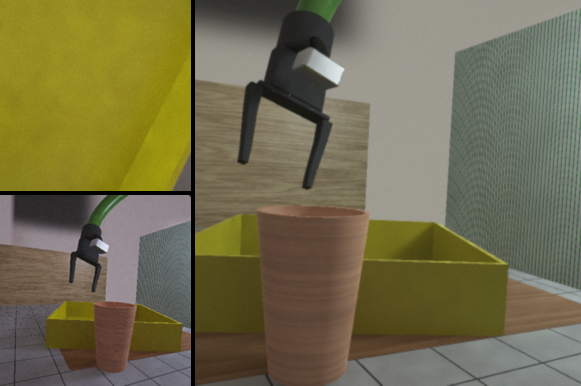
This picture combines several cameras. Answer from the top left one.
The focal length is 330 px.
what is distance of the bin at pixel [68, 50] to the camera 22.3 cm
Depth to pixel [87, 10], please. 22.4 cm
Depth of pixel [156, 10] from the viewer? 23.5 cm
At what distance from the camera does pixel [95, 67] appear? 22.7 cm
What is the Euclidean distance between the bin at pixel [68, 50] and pixel [95, 110]? 4.5 cm
Tell me the distance from the camera to pixel [95, 110]. 22.9 cm
How far is pixel [129, 166] from me, looking through this camera? 23.6 cm
